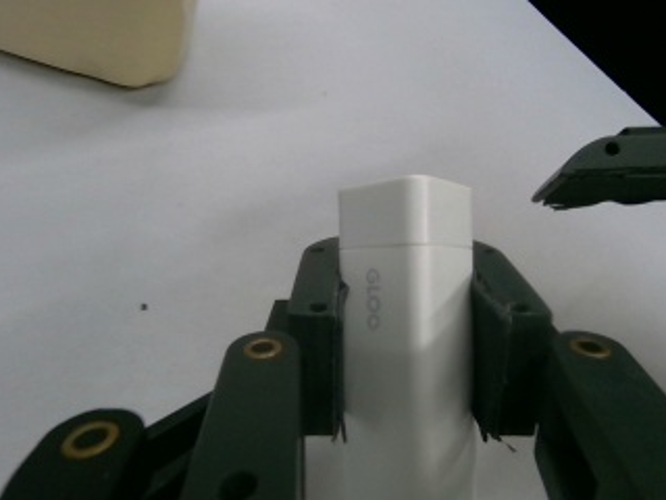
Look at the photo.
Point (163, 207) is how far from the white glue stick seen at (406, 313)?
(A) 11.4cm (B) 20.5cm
A

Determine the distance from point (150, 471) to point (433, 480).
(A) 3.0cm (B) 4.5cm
B

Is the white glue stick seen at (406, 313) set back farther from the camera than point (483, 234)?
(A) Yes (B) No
B

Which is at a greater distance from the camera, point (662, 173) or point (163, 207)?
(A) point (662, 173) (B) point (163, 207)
B

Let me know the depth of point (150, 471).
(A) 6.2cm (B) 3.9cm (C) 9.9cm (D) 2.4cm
A

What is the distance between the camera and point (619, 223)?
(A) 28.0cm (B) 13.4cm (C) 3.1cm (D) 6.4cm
A

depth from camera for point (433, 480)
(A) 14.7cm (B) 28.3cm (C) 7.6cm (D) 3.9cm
C

